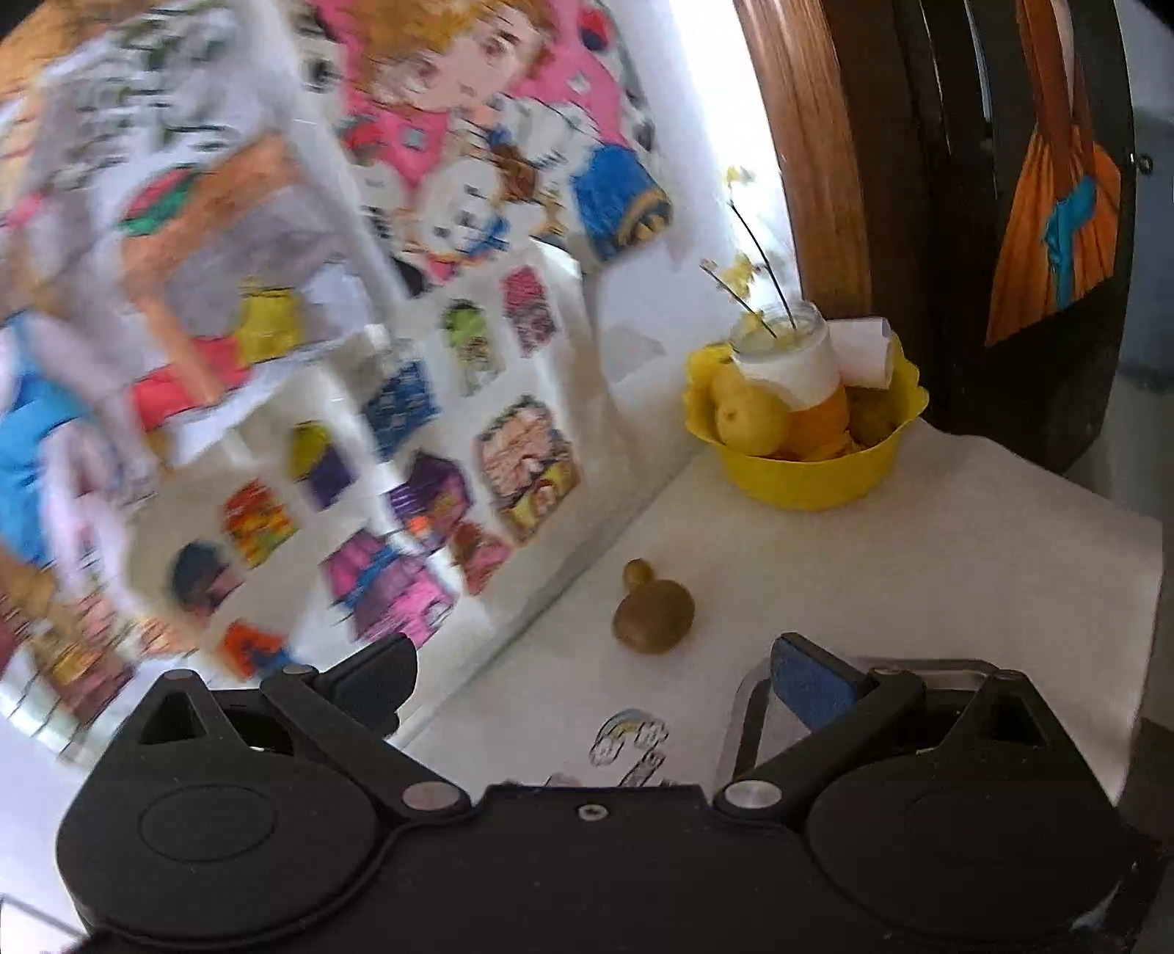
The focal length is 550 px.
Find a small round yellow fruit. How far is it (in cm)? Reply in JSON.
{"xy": [752, 419], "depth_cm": 44.6}
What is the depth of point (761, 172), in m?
0.425
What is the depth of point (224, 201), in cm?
20.7
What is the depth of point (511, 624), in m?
0.449
